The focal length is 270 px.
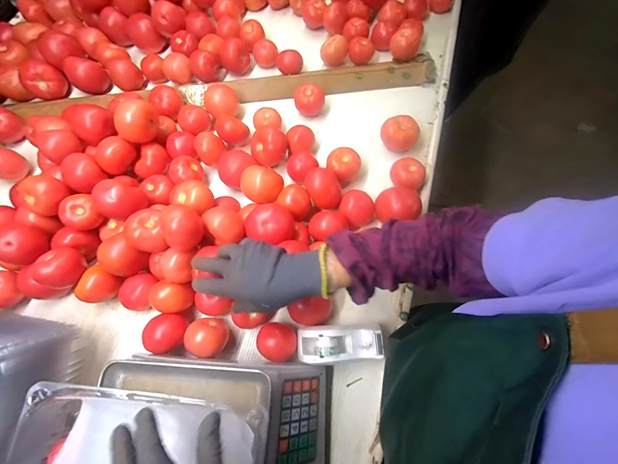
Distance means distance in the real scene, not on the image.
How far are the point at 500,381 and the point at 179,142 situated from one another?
63.6 cm

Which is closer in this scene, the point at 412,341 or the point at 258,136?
the point at 412,341

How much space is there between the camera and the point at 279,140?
54.3 cm

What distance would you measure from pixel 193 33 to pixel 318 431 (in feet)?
3.05

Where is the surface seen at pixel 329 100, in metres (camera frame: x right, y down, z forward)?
(0.049, -0.318, 0.639)

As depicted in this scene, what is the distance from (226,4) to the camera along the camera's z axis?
70.0cm

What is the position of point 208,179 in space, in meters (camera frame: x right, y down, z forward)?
(-0.227, -0.118, 0.595)

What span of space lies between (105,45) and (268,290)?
775 millimetres

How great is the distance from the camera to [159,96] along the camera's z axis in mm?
603

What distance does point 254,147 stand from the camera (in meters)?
0.56

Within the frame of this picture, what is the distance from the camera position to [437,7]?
0.73 metres

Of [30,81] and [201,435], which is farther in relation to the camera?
[30,81]

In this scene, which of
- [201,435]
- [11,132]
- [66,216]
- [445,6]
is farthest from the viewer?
[445,6]

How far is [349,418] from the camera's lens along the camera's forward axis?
1.460 ft

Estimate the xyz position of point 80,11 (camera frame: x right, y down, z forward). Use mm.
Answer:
(-635, -612, 735)

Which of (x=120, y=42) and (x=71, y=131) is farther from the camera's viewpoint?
(x=120, y=42)

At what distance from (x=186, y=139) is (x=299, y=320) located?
17.76 inches

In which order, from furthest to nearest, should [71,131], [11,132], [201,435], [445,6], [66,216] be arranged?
[445,6], [11,132], [71,131], [66,216], [201,435]

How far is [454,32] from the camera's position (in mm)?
694

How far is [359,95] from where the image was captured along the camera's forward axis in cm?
64.1

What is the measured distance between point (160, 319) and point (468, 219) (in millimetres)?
479

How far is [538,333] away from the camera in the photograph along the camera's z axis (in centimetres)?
17.9

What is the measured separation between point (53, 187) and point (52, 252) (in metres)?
0.12
